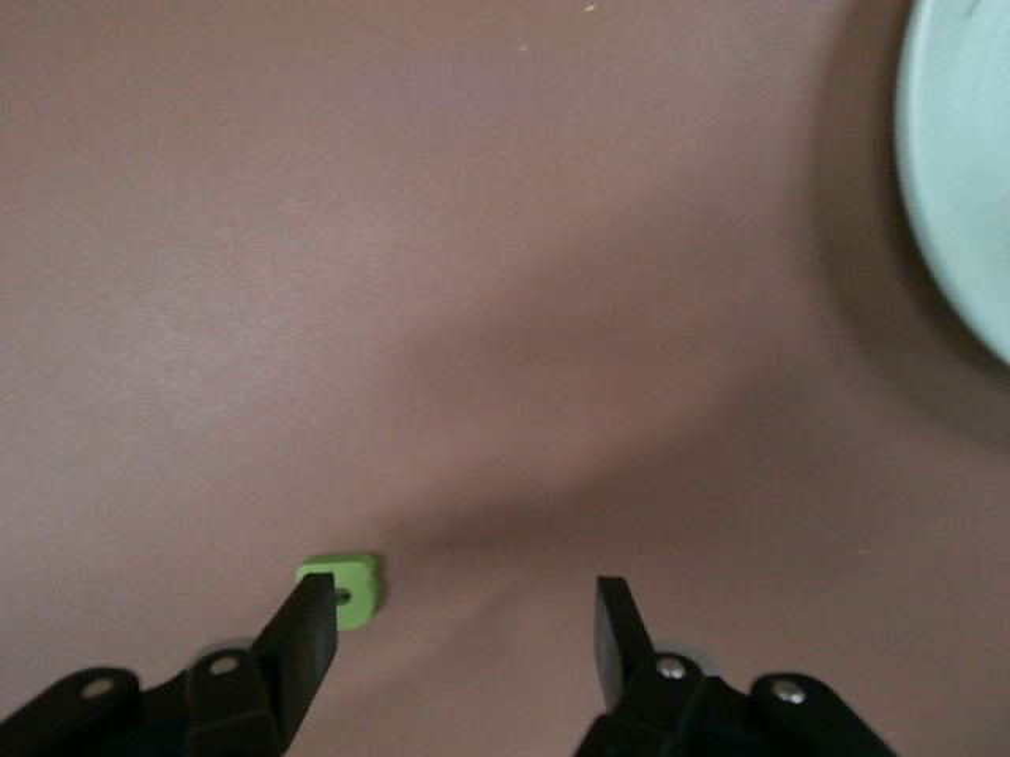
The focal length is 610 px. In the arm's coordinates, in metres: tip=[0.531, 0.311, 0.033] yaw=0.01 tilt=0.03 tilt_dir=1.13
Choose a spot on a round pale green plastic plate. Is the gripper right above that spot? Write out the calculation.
Round pale green plastic plate: at (952, 134)
Going straight down, the gripper lands at: (473, 549)
Offset right in the picture ≈ 0.149 m
Offset up in the picture ≈ 0.132 m
Picture right, in the arm's axes = (cos(yaw), sin(yaw)) = (cos(0.01), sin(0.01)) = (1.000, 0.010)
Picture up, in the arm's axes = (-sin(yaw), cos(yaw)) = (-0.010, 1.000)
Move = offset right × picture right + offset up × picture up = 0.149 × (1.000, 0.010) + 0.132 × (-0.010, 1.000) = (0.148, 0.133) m
Target = tip + move = (0.531, 0.311) + (0.148, 0.133) = (0.679, 0.444) m
Length of the move = √(0.148² + 0.133²) = 0.199 m
Lined up (within 0.02 m)? 0.199 ≥ 0.02, so no
